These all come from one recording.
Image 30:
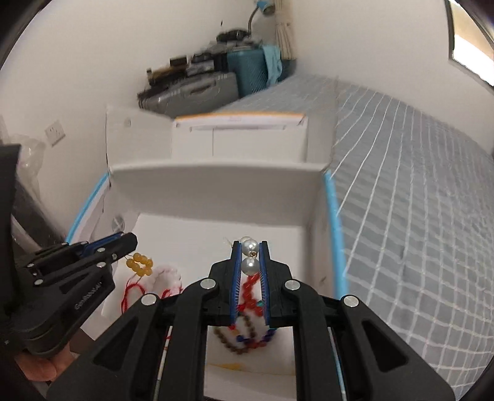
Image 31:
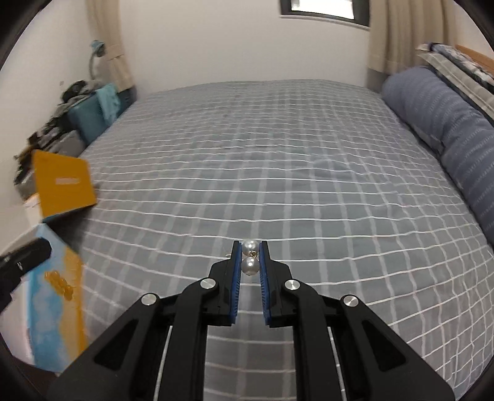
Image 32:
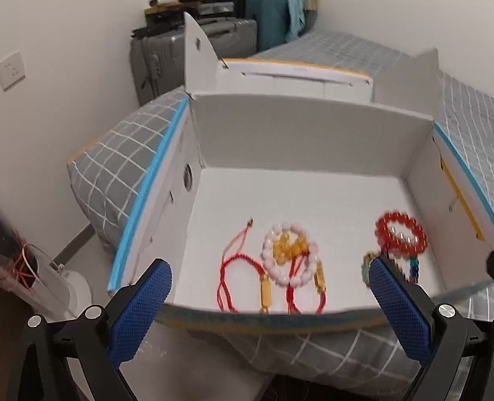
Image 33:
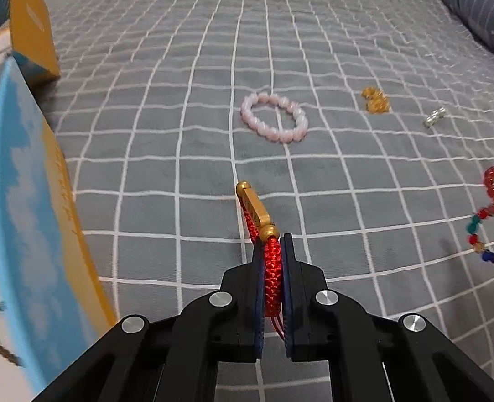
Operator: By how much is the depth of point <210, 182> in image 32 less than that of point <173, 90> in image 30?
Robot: 31.1 cm
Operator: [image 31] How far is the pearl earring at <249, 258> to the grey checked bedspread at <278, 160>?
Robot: ~34.8 cm
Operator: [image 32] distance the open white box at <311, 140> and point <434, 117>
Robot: ~18.8 cm
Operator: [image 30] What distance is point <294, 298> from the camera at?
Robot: ~7.0 cm
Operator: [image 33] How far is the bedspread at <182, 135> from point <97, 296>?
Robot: ~16.3 cm
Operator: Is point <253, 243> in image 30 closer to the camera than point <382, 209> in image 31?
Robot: yes
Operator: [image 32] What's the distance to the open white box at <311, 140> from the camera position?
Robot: ~30.6 cm
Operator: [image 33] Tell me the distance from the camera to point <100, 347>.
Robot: ~5.6 cm
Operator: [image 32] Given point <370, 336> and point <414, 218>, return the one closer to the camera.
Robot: point <370, 336>
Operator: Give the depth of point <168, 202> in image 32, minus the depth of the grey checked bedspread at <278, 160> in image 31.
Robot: -20.5 cm
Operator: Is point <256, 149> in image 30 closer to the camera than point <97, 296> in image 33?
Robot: no
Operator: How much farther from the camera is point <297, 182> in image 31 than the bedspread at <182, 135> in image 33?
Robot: 11.4 cm
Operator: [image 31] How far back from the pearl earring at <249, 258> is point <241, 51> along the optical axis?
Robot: ~66.8 cm
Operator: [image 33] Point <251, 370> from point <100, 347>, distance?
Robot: ~13.5 cm
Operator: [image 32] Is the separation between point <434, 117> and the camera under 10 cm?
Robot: no
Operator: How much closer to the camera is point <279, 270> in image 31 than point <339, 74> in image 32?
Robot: 35.8 cm
